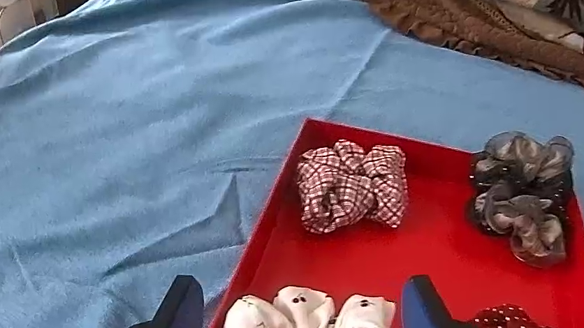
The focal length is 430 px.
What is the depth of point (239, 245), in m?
0.299
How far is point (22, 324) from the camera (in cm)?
23.0
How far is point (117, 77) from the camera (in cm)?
46.1
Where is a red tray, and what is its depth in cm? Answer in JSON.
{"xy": [364, 255], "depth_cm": 29.5}
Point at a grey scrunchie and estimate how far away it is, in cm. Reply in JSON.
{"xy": [520, 193], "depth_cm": 29.2}
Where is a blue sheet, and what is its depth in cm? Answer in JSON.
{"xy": [97, 138], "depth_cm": 38.0}
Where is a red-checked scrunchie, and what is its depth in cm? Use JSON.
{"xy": [351, 185], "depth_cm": 30.1}
